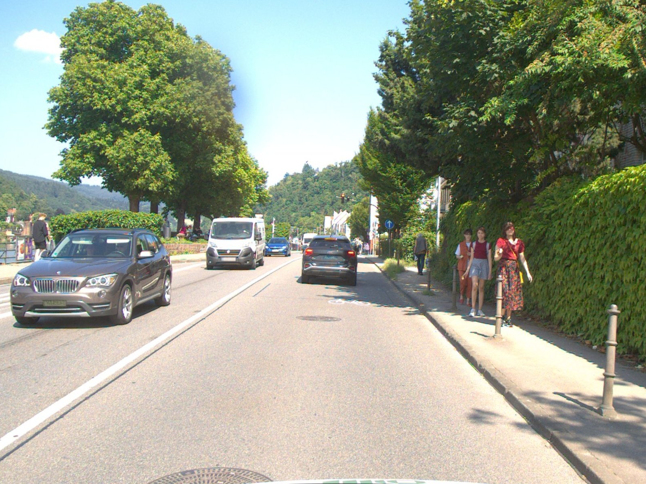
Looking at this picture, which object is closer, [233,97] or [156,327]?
[156,327]

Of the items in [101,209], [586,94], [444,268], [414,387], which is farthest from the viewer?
[101,209]

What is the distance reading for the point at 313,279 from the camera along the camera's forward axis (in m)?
22.0

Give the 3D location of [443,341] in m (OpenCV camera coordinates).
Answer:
(1.79, 1.41, 9.66)

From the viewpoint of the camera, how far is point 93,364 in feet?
24.1

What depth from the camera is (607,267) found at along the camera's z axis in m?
9.00

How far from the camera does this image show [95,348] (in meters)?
8.52

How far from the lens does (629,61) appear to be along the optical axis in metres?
8.67

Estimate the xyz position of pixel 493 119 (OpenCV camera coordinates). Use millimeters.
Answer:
(3215, -2197, 12221)

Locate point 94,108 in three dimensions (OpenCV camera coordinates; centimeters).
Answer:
(-1455, -811, 4191)

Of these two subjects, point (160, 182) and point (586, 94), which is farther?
point (160, 182)

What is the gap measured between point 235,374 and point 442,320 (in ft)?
17.8

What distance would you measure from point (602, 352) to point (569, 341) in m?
0.82

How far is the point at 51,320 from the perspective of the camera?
10.9 m

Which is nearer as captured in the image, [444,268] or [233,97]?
[444,268]

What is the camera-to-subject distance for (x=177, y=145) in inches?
1864

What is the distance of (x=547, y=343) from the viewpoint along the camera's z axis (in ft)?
29.5

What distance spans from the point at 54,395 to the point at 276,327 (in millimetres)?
4837

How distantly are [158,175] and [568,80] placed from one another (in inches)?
1462

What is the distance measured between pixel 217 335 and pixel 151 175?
115 feet

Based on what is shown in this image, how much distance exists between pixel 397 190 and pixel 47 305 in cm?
2875

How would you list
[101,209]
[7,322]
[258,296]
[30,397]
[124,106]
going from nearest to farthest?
[30,397]
[7,322]
[258,296]
[101,209]
[124,106]

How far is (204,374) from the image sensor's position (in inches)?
276
